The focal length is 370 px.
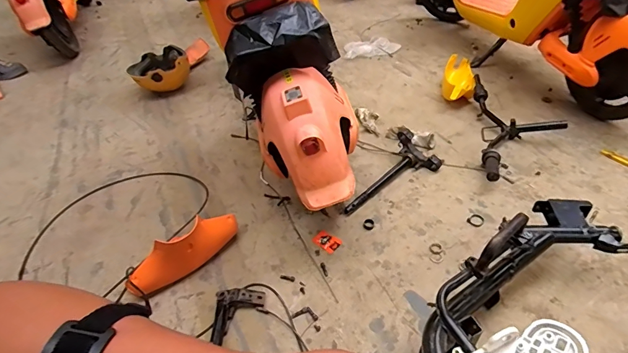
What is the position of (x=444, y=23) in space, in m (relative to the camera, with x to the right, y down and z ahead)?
(0.807, -0.941, 2.264)

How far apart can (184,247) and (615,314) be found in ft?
3.241

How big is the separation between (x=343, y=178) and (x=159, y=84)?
111.5 centimetres

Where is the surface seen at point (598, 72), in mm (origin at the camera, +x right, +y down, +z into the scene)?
(995, -363, 1284)

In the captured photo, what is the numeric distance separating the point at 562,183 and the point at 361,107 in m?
0.743

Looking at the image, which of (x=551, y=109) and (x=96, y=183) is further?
(x=551, y=109)

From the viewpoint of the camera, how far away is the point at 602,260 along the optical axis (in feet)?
3.065

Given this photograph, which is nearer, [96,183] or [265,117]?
[265,117]

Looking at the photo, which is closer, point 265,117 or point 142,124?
point 265,117

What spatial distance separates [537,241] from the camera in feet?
2.682

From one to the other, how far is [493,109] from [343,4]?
1578 mm

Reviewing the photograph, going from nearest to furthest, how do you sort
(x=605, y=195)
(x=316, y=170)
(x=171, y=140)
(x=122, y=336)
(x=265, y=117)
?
(x=122, y=336)
(x=316, y=170)
(x=265, y=117)
(x=605, y=195)
(x=171, y=140)

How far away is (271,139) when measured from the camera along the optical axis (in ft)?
2.850

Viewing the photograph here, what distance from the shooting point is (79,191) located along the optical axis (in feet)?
3.742

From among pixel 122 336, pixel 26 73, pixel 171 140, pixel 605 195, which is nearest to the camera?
pixel 122 336

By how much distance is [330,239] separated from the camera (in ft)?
3.304

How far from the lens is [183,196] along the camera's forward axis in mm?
1125

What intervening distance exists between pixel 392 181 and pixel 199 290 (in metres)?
0.650

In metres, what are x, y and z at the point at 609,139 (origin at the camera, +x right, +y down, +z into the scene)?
(1.058, -0.134, 1.317)

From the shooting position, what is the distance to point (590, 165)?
3.992ft

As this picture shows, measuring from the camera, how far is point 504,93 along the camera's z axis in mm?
1583

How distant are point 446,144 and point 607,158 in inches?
20.77

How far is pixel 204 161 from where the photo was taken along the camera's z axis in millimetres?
1261
